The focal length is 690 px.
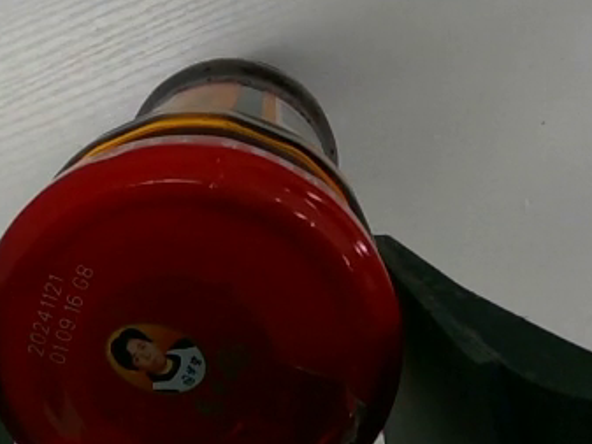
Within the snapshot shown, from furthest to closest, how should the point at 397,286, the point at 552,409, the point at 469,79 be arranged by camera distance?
the point at 469,79 → the point at 397,286 → the point at 552,409

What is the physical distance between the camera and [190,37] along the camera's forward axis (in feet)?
0.897

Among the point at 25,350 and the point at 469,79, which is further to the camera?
the point at 469,79

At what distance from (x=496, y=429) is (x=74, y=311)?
5.9 cm

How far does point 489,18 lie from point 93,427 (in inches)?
9.45

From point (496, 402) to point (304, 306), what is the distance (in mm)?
31

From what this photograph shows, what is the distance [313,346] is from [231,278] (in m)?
0.016

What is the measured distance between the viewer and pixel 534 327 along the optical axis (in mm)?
95

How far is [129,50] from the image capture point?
272 millimetres

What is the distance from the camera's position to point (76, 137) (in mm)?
278

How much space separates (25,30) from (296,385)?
0.220 metres

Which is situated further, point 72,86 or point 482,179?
point 482,179

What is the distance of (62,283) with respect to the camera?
0.324 feet

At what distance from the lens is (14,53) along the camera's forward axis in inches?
10.53

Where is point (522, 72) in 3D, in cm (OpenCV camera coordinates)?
(9.4, -6.3, 29.1)

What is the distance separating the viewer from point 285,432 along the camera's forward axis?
0.107 meters

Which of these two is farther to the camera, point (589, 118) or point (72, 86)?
point (589, 118)

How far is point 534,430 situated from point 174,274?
0.051m

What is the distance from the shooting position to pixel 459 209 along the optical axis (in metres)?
0.303

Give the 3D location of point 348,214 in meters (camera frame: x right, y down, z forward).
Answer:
(0.008, -0.001, 0.103)

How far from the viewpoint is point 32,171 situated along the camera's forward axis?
280 mm

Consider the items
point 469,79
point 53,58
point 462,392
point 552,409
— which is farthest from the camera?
point 469,79

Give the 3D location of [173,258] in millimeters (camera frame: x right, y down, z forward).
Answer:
(-18, 5, 98)
